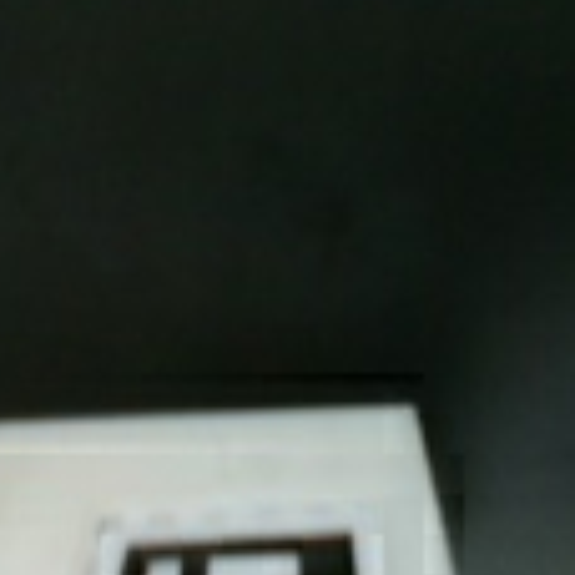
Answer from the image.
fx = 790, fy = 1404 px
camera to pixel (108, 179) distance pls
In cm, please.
About 9.2 cm.

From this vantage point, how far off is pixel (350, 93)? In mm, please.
91 mm, roughly.

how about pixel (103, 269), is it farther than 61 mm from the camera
yes

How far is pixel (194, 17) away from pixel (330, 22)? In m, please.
It's about 0.015 m.

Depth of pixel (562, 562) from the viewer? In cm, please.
10.0 cm from the camera.

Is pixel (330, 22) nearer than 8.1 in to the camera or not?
yes

